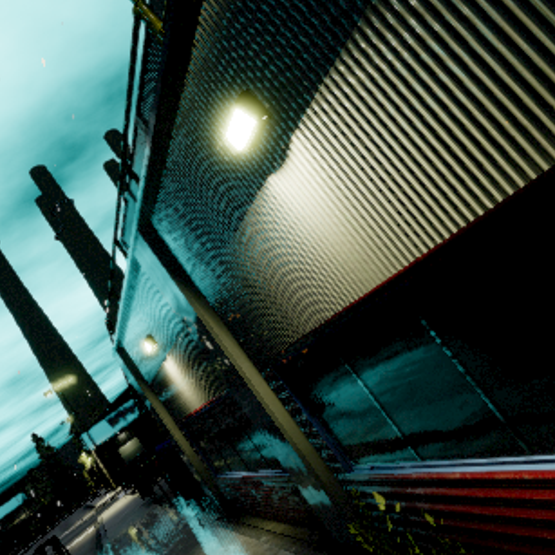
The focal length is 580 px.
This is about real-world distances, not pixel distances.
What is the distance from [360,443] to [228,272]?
236 cm

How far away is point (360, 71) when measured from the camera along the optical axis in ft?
10.9

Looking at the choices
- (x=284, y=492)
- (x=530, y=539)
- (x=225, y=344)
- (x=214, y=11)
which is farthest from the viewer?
(x=284, y=492)

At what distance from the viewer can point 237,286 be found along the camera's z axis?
6543 millimetres

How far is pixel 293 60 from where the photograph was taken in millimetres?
3700

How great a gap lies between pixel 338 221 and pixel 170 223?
3.35 m

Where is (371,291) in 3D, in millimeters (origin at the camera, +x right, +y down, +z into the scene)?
(692, 91, 4510)

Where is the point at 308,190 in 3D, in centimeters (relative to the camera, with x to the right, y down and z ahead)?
(22, -67, 440)

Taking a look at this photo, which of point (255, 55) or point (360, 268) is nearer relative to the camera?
point (255, 55)

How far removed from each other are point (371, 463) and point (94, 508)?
6754cm

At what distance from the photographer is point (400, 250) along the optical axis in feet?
13.0

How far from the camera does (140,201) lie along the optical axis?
6.78 m

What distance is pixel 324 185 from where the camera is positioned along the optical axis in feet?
13.8

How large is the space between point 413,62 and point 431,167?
0.61 metres

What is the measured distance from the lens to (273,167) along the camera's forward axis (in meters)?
4.59

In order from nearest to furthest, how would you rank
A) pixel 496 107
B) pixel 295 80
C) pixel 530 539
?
pixel 496 107, pixel 295 80, pixel 530 539

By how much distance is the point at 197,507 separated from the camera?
19.3m

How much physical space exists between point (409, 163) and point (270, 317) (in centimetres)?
317

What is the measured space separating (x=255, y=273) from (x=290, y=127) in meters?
2.14

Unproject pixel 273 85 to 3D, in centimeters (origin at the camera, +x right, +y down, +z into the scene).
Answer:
(-4, -136, 401)

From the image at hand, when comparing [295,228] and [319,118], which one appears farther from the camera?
[295,228]

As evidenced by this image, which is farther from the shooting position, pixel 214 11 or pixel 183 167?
pixel 183 167

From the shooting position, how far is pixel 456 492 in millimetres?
5220
